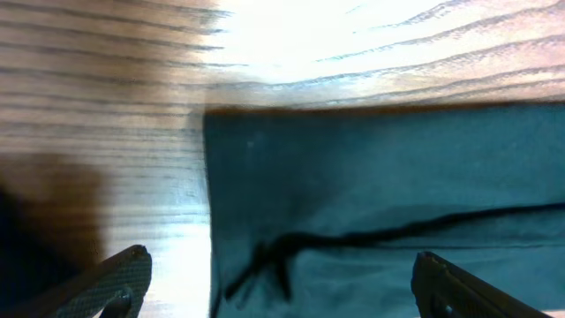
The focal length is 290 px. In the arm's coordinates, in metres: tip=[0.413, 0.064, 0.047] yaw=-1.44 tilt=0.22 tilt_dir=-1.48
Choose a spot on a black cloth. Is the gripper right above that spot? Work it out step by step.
Black cloth: pixel (348, 190)
Spot straight below the gripper: (258, 178)
Gap right in the image ≈ 0.048 m
Gap up in the image ≈ -0.011 m
Image right, in the arm's axes = (cos(yaw), sin(yaw)) = (cos(-1.44), sin(-1.44)) = (0.130, -0.991)
Image up, in the arm's axes = (-sin(yaw), cos(yaw)) = (0.991, 0.130)
Move = gap right * image right + gap up * image up = 0.048 * (0.130, -0.991) + (-0.011) * (0.991, 0.130) = (-0.005, -0.049) m
Goal = tip + move = (0.413, 0.064) + (-0.005, -0.049) = (0.408, 0.015) m
Distance to move = sqrt((-0.005)^2 + (-0.049)^2) = 0.049 m
Lined up (within 0.02 m)? 0.049 >= 0.02, so no
